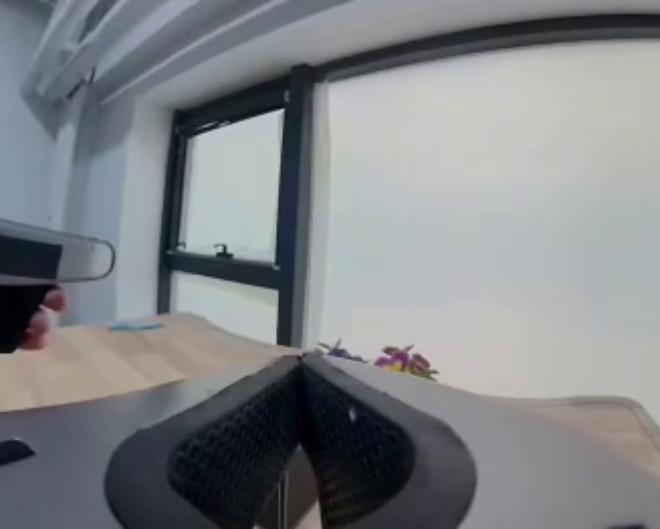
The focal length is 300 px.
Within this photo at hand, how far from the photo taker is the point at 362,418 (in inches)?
3.41

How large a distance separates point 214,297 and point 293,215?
0.66 meters

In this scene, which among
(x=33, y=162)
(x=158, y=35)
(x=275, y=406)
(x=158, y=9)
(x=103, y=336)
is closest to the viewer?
(x=275, y=406)

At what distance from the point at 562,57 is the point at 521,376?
102.2 cm

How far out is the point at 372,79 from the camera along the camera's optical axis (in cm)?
104.5

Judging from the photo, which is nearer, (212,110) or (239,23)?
(239,23)

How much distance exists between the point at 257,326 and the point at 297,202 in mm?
583

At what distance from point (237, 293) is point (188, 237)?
509 mm

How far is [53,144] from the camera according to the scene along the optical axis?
158.5 centimetres

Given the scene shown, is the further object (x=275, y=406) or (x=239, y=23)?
(x=239, y=23)

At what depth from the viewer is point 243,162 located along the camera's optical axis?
4.451 feet

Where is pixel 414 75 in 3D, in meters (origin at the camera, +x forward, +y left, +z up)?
(0.966, -0.326, 0.680)

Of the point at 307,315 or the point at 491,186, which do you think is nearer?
the point at 491,186

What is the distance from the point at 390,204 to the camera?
1.05 metres

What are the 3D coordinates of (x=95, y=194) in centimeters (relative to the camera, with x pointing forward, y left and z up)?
(154.5, 146.0, 38.8)

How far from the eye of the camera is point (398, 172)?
3.393 ft

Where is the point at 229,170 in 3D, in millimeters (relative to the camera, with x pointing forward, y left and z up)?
(1406, 503, 461)

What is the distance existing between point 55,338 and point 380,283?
1.03 meters

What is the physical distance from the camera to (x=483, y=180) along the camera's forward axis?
2.946ft

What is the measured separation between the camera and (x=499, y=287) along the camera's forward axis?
899mm

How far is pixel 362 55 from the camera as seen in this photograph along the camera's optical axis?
99.6 centimetres

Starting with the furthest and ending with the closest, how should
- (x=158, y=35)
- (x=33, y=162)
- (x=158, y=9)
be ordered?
1. (x=33, y=162)
2. (x=158, y=35)
3. (x=158, y=9)

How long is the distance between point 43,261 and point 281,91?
4.263 ft
